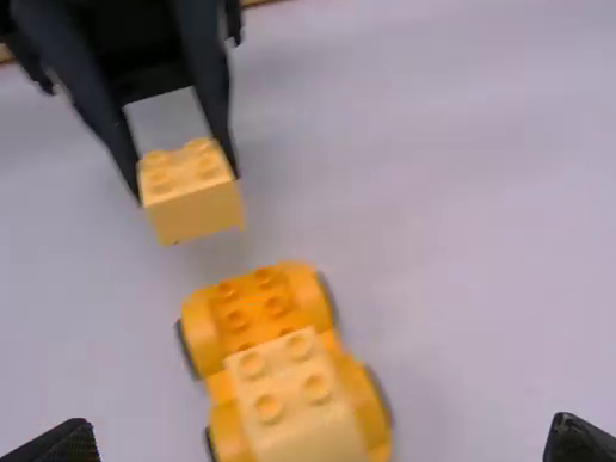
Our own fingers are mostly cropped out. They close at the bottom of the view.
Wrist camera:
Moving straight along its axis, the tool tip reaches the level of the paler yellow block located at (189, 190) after 84 mm.
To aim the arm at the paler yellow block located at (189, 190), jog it 44 mm to the left and 28 mm up.
